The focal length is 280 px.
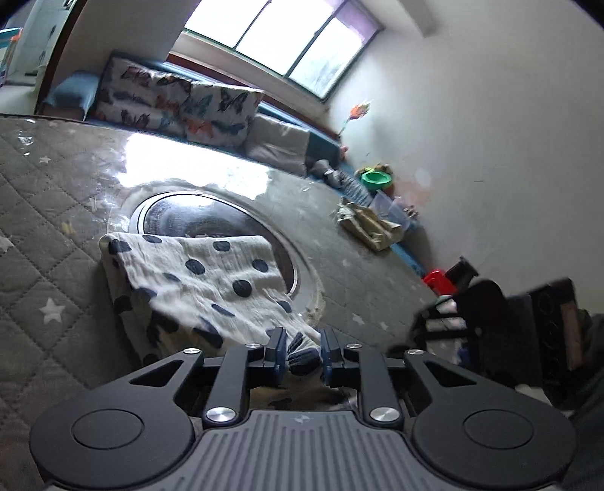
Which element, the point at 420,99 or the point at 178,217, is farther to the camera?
the point at 420,99

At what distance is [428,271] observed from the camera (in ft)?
7.338

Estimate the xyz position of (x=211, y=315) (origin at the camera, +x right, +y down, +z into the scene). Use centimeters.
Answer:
(-7.4, 4.0, 21.7)

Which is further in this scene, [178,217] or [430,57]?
[430,57]

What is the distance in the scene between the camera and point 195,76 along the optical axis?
1524 millimetres

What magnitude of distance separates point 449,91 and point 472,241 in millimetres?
1427

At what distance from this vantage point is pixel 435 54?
2.028 m

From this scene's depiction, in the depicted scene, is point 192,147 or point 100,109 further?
point 100,109

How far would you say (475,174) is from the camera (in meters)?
1.928

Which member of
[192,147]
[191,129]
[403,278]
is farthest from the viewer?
[191,129]

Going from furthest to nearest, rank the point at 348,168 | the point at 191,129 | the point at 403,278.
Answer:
the point at 348,168
the point at 191,129
the point at 403,278

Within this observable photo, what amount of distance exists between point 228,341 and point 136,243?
134 millimetres

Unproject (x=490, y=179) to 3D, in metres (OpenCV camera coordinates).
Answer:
(1.525, -0.707, 1.835)

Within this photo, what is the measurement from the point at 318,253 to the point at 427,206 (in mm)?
2105

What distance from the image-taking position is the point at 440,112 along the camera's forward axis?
82.36 inches

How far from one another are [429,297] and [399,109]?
244.4 centimetres

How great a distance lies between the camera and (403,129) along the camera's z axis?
7.800ft

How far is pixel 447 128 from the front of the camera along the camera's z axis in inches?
81.49

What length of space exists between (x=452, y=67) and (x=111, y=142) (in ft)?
9.584

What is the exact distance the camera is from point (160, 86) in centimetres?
128.7

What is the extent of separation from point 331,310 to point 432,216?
2.178 m

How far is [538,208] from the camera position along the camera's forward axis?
1.560 meters

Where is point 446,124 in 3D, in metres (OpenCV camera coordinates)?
(1.290, -1.281, 2.070)
